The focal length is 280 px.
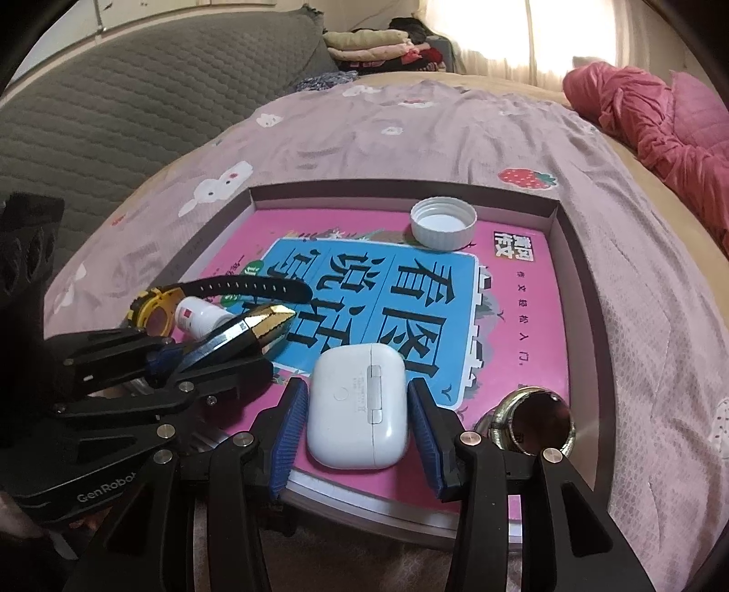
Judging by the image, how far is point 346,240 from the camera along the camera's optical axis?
220 millimetres

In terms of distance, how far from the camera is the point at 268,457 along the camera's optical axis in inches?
2.85

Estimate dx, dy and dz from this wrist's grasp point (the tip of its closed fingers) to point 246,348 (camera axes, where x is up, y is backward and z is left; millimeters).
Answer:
(18, -4, 58)

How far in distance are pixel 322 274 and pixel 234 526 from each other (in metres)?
0.171

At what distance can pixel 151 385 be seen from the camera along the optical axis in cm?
12.2

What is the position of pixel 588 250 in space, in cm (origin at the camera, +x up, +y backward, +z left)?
(5.3, -17.5, -19.4)

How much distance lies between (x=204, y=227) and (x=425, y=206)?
202 millimetres

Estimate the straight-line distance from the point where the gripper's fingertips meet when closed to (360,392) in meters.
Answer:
0.016

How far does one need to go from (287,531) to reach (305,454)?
4.4 cm

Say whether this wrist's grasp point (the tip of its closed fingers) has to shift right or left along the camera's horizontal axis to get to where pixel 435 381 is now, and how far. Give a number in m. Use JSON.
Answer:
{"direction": "right", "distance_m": 0.037}

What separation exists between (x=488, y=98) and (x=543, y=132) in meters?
0.276

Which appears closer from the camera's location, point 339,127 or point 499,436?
point 499,436

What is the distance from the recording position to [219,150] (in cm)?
46.4

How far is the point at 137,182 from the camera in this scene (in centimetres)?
52.6

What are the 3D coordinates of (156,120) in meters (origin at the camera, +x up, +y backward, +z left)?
(0.564, -0.515, 0.595)

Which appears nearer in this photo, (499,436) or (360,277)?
(499,436)

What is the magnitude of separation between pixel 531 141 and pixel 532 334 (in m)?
0.382

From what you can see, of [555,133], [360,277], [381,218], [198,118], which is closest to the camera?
[360,277]

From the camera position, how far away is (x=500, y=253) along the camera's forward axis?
0.605 feet

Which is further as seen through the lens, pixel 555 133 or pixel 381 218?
pixel 555 133

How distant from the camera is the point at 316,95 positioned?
0.698 meters

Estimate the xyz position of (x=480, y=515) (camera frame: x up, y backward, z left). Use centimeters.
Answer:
(-4.6, -4.6, -2.7)

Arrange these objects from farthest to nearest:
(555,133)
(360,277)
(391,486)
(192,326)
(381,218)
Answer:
1. (555,133)
2. (381,218)
3. (360,277)
4. (192,326)
5. (391,486)

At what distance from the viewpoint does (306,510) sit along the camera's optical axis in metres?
0.080

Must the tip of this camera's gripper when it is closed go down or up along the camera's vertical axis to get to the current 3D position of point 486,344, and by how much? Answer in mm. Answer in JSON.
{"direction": "up", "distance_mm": 19}

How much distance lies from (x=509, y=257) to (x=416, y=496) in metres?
0.167

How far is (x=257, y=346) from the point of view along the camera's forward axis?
138 mm
